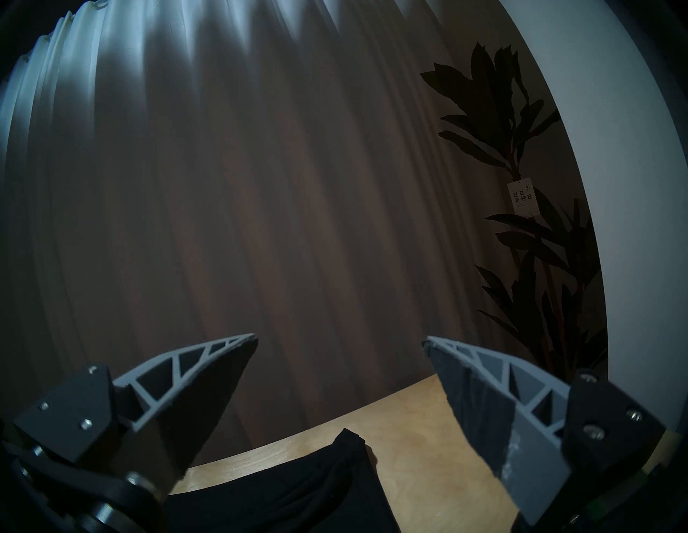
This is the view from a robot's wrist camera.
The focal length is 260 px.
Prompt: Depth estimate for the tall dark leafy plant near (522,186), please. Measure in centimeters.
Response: about 78.5 centimeters

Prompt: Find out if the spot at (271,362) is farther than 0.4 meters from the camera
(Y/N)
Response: Y

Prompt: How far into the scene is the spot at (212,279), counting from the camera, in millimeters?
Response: about 879 millimeters

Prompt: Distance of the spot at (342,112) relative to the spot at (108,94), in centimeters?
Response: about 97.1 centimeters

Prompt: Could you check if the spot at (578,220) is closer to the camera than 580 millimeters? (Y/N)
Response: N

